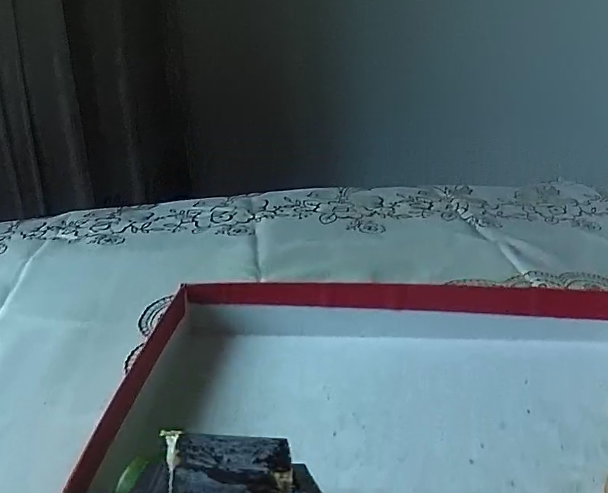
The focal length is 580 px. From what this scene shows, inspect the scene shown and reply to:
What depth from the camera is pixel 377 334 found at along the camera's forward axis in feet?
1.146

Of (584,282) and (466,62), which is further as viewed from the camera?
(466,62)

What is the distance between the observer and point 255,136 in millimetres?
1291

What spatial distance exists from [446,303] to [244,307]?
0.125 meters

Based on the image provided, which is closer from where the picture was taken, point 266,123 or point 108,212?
point 108,212

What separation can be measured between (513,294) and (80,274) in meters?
0.331

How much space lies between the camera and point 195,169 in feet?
4.454

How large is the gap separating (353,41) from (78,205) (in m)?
0.647

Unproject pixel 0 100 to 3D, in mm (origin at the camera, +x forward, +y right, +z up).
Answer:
(790, -458, 244)

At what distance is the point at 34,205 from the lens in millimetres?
873

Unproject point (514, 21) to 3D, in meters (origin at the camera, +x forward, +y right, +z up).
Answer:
(1.071, 0.438, 0.472)

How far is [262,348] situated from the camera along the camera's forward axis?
342 millimetres

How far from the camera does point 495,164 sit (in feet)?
3.908

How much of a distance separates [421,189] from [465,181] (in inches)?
24.20

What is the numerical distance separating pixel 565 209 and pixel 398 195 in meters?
0.191

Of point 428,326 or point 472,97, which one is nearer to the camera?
point 428,326

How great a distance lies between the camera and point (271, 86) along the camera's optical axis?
1240 mm

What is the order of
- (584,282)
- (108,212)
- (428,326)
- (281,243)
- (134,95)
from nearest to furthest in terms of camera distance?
1. (428,326)
2. (584,282)
3. (281,243)
4. (108,212)
5. (134,95)

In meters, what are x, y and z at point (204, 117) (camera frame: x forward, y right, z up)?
(1.304, -0.223, 0.304)

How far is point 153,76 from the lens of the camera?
4.086 feet

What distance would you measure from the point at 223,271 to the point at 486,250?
0.226 metres

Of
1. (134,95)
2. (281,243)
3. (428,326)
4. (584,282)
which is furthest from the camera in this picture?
(134,95)

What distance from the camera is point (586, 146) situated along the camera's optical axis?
112.0cm
